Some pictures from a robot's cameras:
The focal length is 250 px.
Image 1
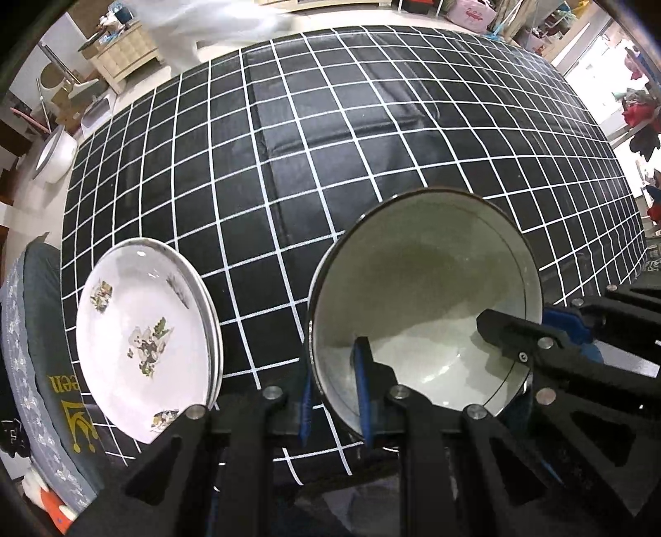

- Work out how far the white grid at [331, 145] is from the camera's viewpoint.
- About 0.230 m
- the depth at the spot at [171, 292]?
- About 0.189 m
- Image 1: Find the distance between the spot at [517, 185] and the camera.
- About 0.229 m
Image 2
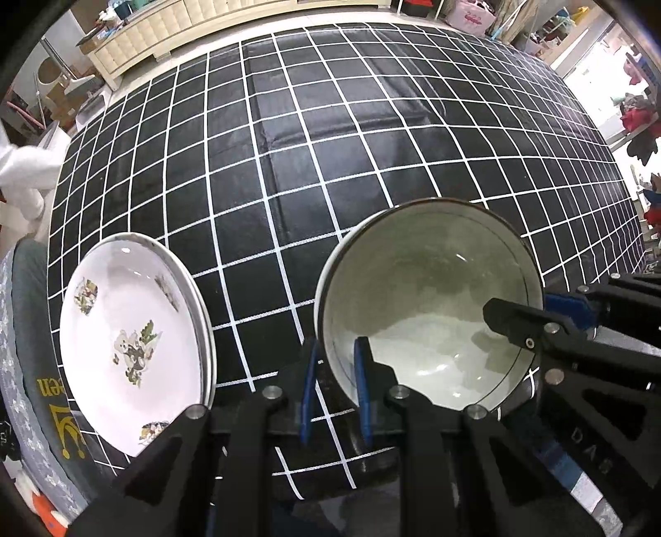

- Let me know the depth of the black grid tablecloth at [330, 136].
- About 0.214 m
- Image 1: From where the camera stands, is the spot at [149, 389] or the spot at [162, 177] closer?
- The spot at [149, 389]
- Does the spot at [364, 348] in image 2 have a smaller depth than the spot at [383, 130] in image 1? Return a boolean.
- True
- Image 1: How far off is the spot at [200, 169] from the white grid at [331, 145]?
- About 0.140 m
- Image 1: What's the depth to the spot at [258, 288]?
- About 0.212 m
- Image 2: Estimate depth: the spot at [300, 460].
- About 0.173 m
